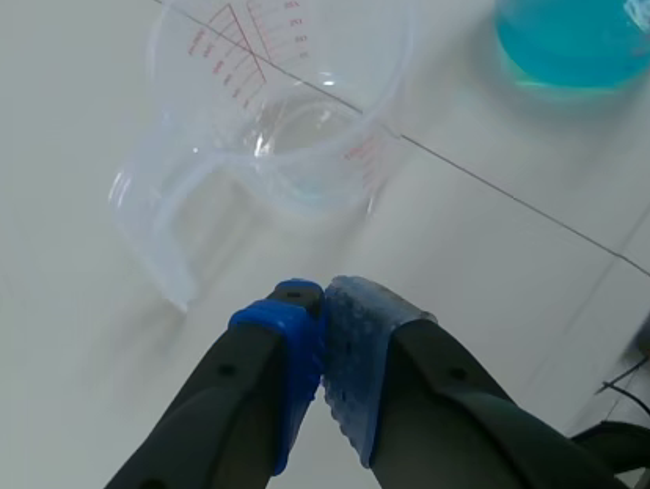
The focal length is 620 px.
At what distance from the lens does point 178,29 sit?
0.241 m

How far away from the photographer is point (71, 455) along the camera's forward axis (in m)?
0.259

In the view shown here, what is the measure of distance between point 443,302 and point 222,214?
4.32 inches

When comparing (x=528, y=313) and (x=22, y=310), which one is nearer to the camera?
(x=528, y=313)

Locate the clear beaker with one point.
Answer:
(286, 85)

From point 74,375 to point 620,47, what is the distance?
0.888 feet

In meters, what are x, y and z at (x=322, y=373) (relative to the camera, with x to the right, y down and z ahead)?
(-0.001, 0.027, 0.128)

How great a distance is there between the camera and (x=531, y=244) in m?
0.270

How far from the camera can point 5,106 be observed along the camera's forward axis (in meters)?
0.334

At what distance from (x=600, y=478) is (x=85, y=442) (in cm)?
24.3

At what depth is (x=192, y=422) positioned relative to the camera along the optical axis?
7.7 centimetres

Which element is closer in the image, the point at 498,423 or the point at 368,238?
the point at 498,423

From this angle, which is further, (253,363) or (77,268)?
(77,268)

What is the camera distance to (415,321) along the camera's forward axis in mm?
106

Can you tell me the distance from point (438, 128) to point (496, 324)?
0.096 metres

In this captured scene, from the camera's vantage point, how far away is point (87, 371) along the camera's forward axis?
0.273 meters

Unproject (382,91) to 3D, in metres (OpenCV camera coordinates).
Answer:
(0.027, -0.073, 0.305)

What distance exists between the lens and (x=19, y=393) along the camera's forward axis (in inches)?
10.72
